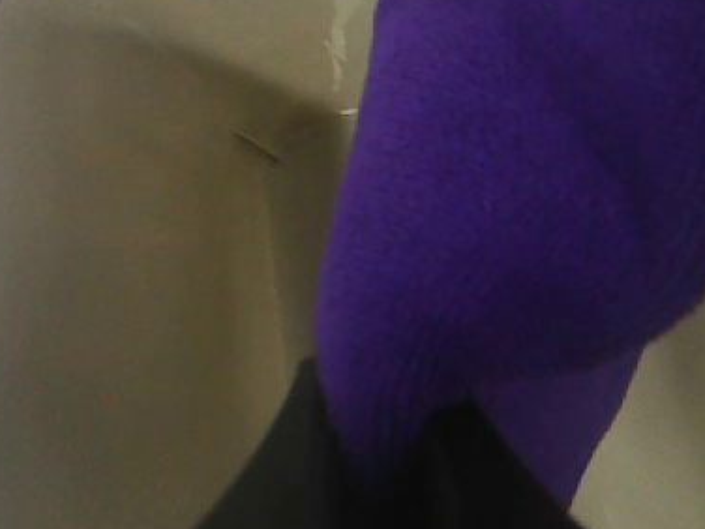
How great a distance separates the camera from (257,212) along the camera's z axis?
0.453 metres

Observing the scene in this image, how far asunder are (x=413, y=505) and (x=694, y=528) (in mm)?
330

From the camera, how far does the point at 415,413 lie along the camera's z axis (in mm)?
101

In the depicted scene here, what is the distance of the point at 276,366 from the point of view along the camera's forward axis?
44.4 centimetres

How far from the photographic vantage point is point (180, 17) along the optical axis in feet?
1.138

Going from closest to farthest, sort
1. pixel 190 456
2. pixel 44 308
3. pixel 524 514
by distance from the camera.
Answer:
pixel 524 514 < pixel 44 308 < pixel 190 456

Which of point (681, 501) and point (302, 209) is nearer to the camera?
point (681, 501)

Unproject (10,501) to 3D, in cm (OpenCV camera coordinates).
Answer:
(-9.3, 6.4, 26.6)

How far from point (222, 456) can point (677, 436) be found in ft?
0.618

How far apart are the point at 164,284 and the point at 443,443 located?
0.957 feet

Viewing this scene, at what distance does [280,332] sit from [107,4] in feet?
0.601

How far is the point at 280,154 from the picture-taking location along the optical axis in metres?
0.456

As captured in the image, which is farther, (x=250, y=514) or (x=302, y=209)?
(x=302, y=209)

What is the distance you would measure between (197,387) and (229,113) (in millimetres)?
121

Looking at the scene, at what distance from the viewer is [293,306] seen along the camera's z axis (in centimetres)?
44.6

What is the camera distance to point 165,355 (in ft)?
1.206

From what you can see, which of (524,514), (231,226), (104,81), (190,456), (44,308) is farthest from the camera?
(231,226)

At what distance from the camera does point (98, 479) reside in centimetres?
31.0

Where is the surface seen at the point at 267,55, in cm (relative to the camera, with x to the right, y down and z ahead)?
(-3.6, -8.9, 39.3)

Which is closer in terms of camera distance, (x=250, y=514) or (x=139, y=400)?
(x=250, y=514)

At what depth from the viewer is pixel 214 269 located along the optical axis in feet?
1.382

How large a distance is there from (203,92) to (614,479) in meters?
0.237

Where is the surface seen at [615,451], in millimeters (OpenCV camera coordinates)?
(110, 77, 401)
